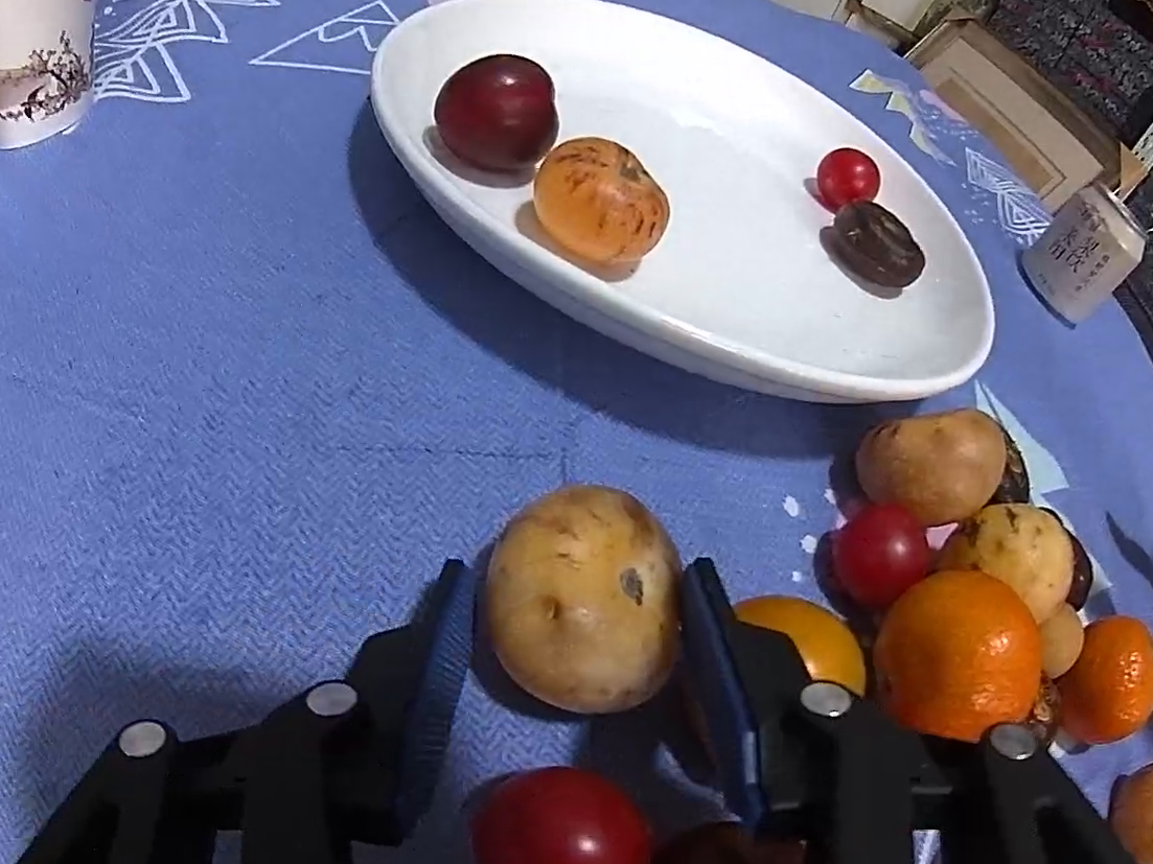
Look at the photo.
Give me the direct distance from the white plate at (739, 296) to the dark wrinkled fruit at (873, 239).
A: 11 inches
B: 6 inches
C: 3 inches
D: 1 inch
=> C
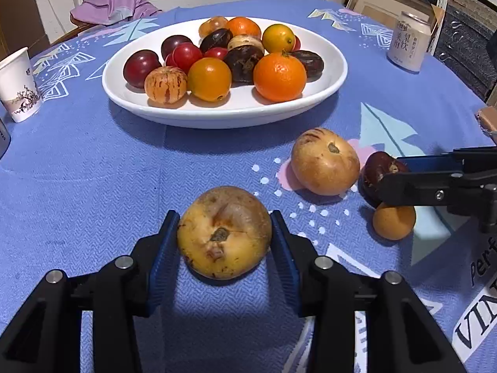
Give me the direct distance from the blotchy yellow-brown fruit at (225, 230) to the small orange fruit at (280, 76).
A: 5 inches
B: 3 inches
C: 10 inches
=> A
